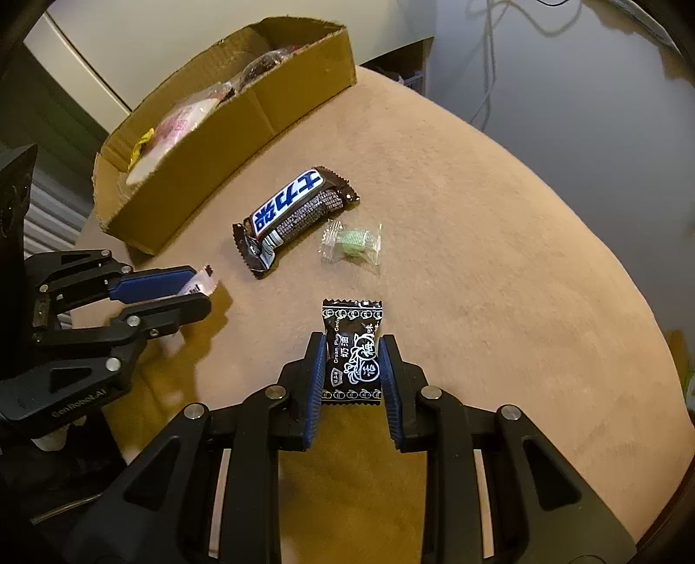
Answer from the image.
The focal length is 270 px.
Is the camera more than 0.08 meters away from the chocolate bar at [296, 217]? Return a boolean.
True

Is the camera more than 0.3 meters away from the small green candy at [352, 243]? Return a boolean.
False

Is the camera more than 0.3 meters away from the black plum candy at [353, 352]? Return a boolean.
False

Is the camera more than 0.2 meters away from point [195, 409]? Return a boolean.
False

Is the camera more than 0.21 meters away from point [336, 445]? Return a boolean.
False

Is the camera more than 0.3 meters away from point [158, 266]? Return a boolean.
False

